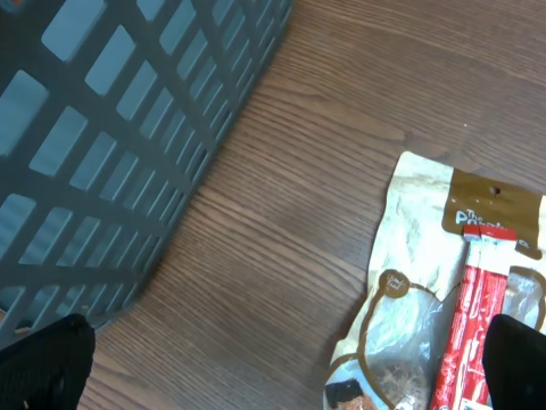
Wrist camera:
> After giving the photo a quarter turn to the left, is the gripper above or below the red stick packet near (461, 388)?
Below.
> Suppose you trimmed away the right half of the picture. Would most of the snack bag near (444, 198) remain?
No.
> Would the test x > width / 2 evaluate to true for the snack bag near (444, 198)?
Yes.
